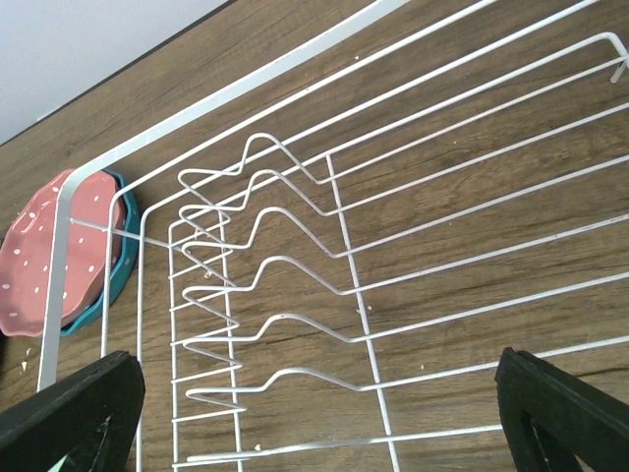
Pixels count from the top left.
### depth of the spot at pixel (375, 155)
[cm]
It's roughly 30.8 cm from the lens.

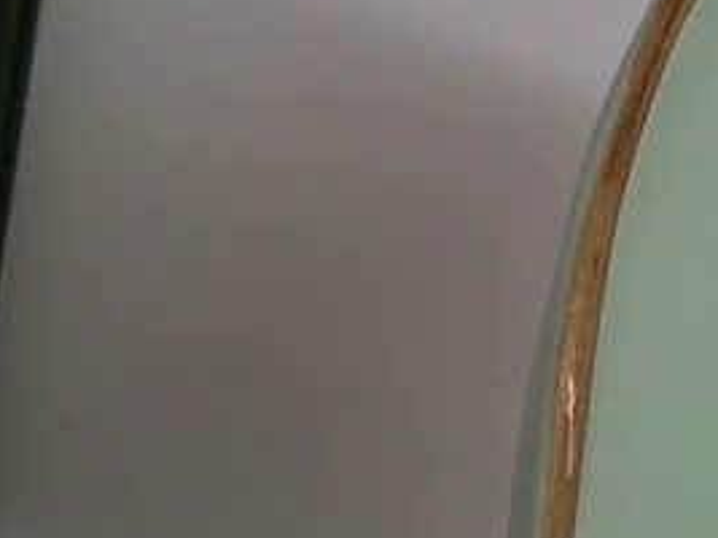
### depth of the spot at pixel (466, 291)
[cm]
It's roughly 43.6 cm from the lens.

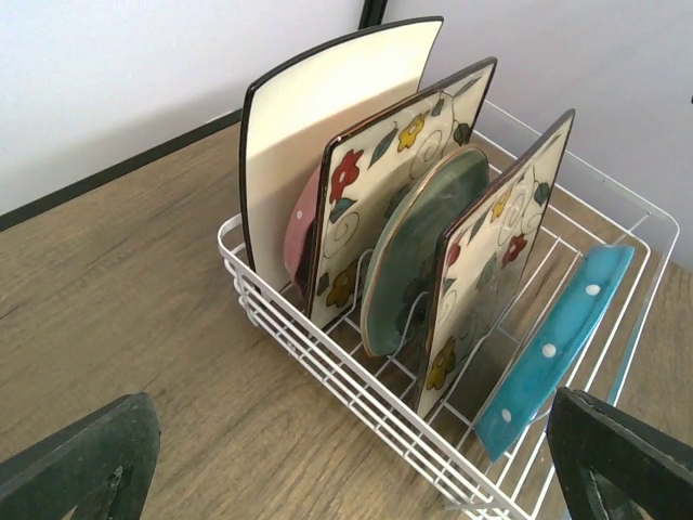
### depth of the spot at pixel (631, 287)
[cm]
It's roughly 56.5 cm from the lens.

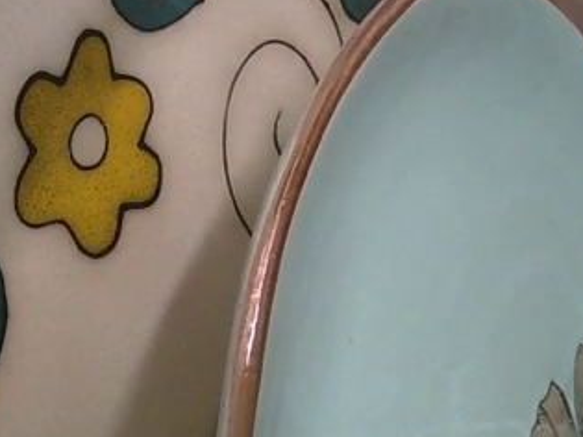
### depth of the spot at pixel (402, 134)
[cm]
It's roughly 13.2 cm from the lens.

